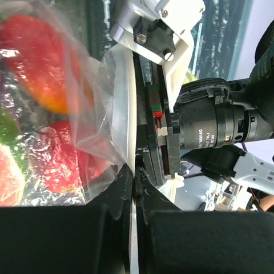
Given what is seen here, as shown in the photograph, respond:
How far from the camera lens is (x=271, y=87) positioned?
0.150 meters

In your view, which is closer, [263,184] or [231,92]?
[231,92]

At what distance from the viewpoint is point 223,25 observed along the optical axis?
510mm

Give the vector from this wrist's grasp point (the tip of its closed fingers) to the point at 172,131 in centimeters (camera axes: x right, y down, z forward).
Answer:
(2.7, -2.5, 1.9)

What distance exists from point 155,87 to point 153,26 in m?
0.047

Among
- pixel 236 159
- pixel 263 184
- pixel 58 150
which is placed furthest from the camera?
pixel 236 159

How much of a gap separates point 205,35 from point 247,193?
121.5 cm

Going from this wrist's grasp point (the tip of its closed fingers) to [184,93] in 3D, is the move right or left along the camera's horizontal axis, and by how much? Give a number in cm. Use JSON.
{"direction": "right", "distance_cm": 4.1}

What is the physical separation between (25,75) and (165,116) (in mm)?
140

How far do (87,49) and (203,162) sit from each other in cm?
35.7

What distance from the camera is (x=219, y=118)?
0.590ft

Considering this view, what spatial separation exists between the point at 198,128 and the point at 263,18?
0.593 metres

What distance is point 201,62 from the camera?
19.37 inches

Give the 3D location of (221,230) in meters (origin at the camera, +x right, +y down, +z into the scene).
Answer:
(0.013, 0.014, 0.033)

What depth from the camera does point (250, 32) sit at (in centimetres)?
62.7

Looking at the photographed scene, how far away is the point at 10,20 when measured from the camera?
19.6 centimetres

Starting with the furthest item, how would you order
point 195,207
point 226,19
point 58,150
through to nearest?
1. point 195,207
2. point 226,19
3. point 58,150

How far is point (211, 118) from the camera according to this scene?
181 mm

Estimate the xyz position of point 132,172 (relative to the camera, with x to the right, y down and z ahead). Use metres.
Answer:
(-0.003, 0.020, 0.127)

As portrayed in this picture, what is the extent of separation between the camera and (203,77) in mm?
526

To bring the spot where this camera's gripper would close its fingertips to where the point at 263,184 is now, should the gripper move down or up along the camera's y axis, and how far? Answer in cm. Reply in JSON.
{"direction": "down", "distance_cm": 7.1}

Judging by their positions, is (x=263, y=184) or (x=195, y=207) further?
(x=195, y=207)

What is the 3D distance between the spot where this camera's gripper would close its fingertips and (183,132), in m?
0.059

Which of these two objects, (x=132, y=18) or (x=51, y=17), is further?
(x=51, y=17)

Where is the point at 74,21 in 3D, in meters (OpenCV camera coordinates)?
(-0.069, -0.126, 0.243)

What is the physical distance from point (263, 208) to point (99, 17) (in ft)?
4.978

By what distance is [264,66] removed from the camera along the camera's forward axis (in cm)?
15.3
